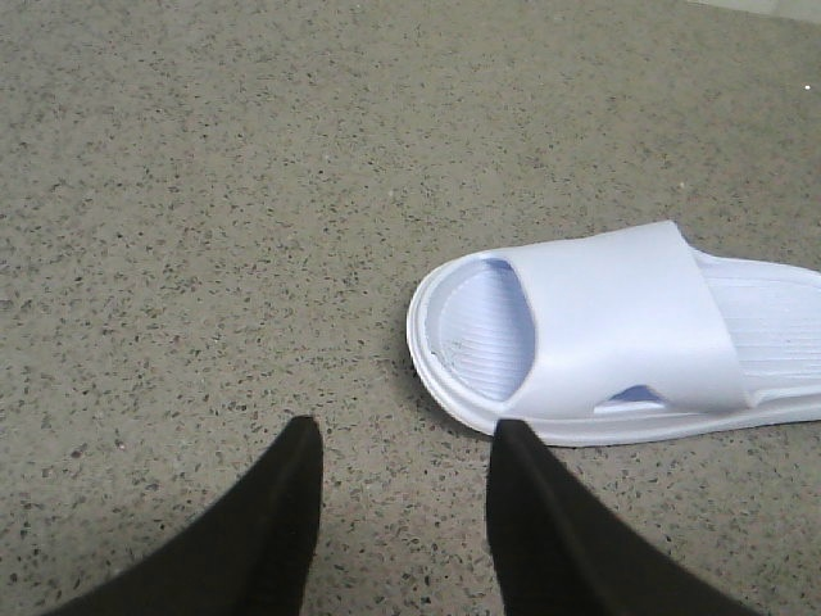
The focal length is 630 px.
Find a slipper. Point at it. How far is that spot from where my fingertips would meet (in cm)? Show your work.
Where the fingertips would meet: at (409, 462), depth ≈ 11.6 cm
Slipper: at (617, 336), depth ≈ 25.3 cm
Forward = object depth - fingertip depth = 25.3 - 11.6 = 13.7 cm
Right of the fingertips ≈ 8.3 cm
Down from the fingertips ≈ -1.1 cm
Distance = √(forward² + right² + down²) = √(13.7² + 8.3² + (-1.1)²) = 16.1 cm
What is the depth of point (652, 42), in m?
0.49
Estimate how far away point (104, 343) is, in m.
0.27
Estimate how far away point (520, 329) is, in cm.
27.2
